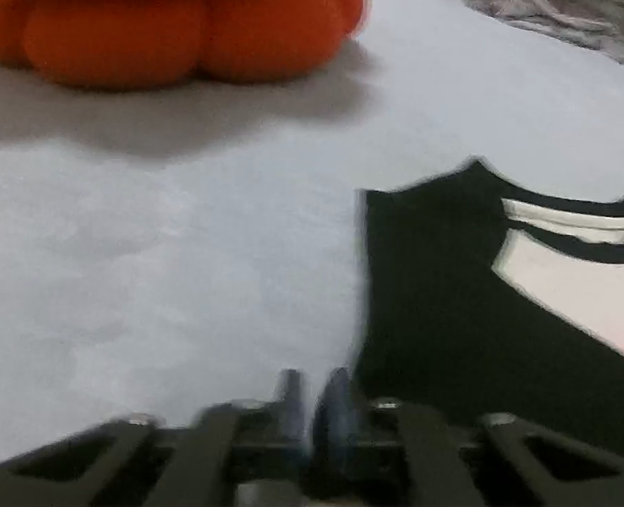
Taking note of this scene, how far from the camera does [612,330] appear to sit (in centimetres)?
21.7

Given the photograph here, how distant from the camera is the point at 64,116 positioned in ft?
0.971

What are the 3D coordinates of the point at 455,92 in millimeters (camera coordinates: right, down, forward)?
(130, -147, 439)

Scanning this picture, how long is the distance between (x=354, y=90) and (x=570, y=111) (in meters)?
0.248

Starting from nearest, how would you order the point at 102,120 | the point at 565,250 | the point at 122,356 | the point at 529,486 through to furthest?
the point at 529,486, the point at 122,356, the point at 565,250, the point at 102,120

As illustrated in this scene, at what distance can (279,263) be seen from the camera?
223mm

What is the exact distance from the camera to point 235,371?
6.87 inches

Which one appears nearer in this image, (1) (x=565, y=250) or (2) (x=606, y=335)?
(2) (x=606, y=335)

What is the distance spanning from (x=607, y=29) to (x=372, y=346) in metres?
0.947

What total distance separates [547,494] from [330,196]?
216 mm

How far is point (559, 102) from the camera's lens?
49.1cm

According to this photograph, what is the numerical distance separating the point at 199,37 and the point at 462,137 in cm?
20.2

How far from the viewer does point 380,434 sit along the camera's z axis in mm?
94

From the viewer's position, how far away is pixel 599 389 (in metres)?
0.177

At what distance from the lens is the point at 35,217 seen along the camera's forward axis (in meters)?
0.218

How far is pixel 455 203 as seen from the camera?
0.874ft

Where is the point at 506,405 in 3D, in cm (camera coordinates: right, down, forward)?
(6.8, 5.3, 16.6)

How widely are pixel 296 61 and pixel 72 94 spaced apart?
0.552 ft

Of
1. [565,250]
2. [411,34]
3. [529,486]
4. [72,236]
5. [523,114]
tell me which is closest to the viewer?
[529,486]

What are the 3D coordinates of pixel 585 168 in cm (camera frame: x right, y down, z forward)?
(21.8, -6.9, 36.4)

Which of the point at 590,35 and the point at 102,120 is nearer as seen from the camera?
the point at 102,120

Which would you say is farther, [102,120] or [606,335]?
[102,120]

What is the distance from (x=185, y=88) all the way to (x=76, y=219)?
168 mm
